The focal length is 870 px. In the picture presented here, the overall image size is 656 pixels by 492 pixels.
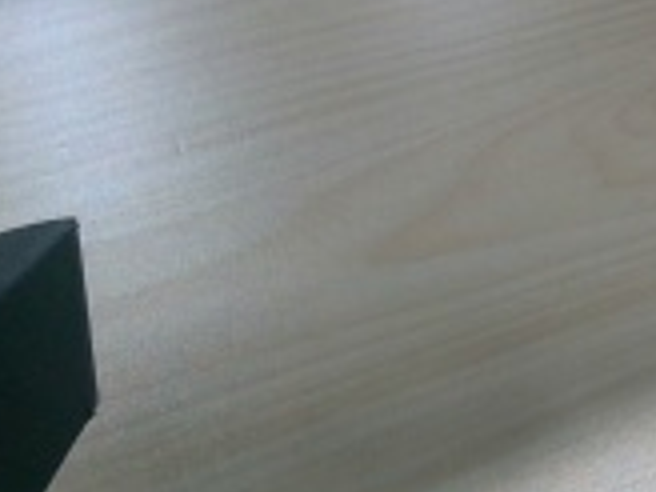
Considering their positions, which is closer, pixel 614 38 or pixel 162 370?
pixel 162 370

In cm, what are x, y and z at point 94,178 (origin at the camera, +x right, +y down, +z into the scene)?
(-5.9, -1.8, 22.8)

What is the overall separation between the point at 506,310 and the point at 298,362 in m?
0.047

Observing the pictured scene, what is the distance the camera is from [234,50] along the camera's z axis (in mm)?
272

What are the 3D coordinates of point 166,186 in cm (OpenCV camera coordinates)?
(-4.1, -1.6, 22.4)

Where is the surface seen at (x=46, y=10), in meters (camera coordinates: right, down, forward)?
(-0.094, -0.079, 0.294)

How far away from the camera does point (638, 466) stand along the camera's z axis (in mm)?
160

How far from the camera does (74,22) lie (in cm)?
28.7

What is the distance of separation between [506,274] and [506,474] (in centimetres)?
5.2

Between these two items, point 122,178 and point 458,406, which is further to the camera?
point 122,178

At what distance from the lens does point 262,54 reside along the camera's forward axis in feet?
0.888

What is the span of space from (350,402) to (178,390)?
0.034 metres

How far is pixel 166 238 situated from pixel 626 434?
0.112 meters

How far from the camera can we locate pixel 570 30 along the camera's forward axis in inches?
10.87

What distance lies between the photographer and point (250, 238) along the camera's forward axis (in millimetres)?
209

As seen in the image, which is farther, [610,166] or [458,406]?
[610,166]

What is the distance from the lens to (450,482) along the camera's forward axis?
160mm

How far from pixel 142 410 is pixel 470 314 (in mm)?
70

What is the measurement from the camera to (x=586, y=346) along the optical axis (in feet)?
0.595

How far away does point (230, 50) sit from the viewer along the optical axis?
10.72 inches
